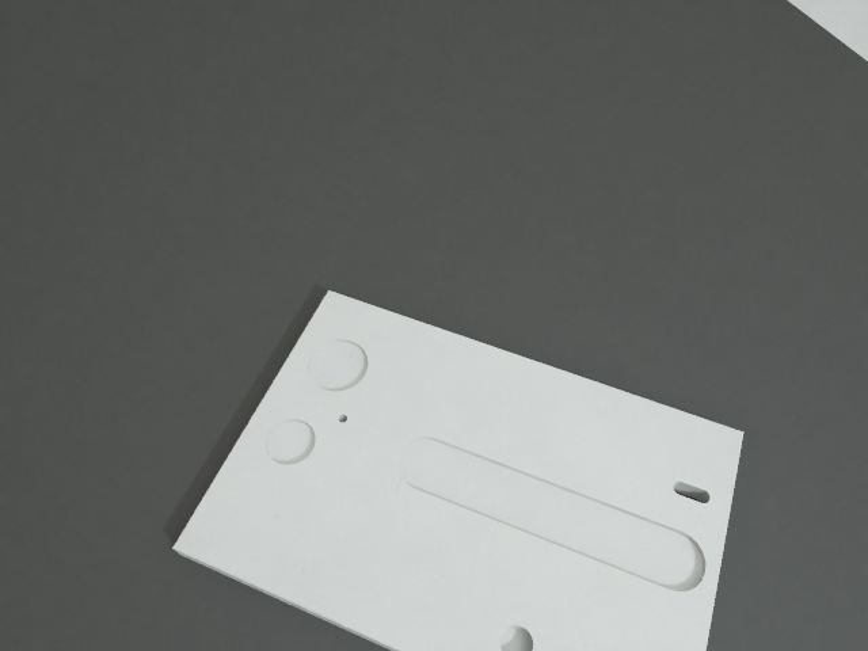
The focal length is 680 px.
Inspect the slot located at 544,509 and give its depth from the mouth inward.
Around 3 millimeters
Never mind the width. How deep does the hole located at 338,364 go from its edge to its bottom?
Around 3 millimeters
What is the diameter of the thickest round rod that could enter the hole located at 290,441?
Around 22 millimeters
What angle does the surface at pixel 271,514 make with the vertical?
Around 90°
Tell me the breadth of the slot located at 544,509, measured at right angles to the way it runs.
Around 25 millimeters
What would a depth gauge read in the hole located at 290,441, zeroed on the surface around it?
Around 3 millimeters
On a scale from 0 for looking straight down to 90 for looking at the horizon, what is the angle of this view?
Around 33°
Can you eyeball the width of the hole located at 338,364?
Around 29 millimeters
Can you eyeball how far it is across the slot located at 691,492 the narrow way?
Around 6 millimeters
